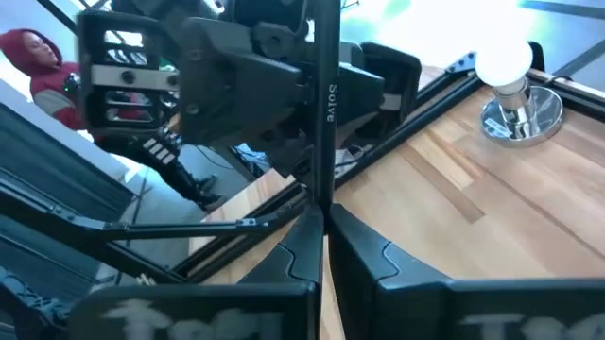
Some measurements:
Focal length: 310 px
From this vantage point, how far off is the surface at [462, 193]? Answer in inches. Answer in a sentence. From the viewpoint of this photo, the surface at [462, 193] is 17.2 inches away.
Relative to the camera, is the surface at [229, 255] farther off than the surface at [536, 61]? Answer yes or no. yes
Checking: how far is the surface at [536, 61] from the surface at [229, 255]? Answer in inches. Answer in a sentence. A string stretched from the surface at [536, 61] to the surface at [229, 255] would measure 25.4 inches.
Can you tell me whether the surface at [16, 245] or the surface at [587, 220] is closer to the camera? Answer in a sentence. In the comparison between the surface at [16, 245] and the surface at [587, 220], the closer to the camera is the surface at [587, 220].
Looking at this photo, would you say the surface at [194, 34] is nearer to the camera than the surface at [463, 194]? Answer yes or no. yes
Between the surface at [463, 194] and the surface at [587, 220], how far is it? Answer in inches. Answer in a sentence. The straight-line distance between the surface at [587, 220] and the surface at [463, 194] is 5.2 inches.
